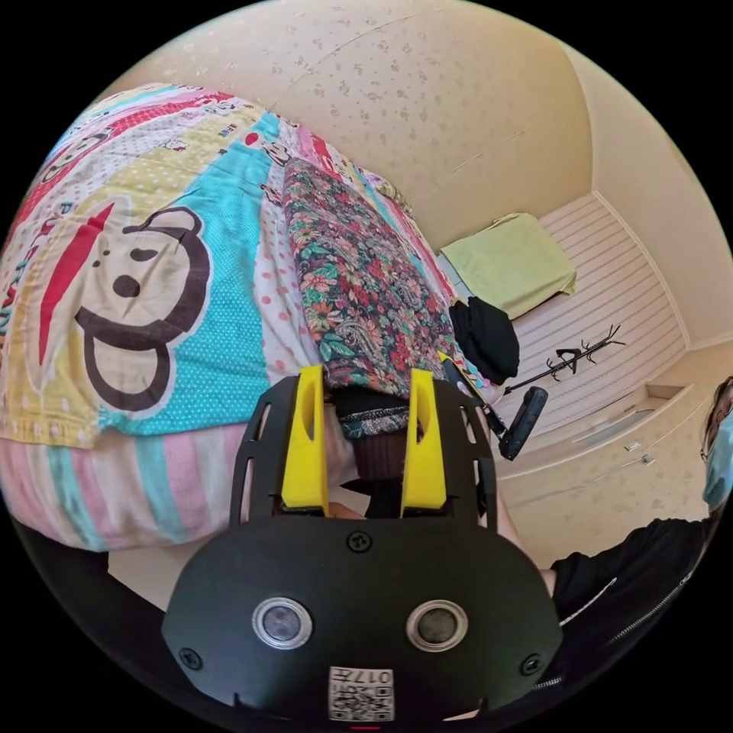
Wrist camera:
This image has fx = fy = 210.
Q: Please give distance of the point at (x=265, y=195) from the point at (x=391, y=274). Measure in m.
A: 0.26m
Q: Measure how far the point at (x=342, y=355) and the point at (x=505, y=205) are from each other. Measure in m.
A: 2.22m
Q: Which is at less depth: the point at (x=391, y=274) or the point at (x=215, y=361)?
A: the point at (x=215, y=361)
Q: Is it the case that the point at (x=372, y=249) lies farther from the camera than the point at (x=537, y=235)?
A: no
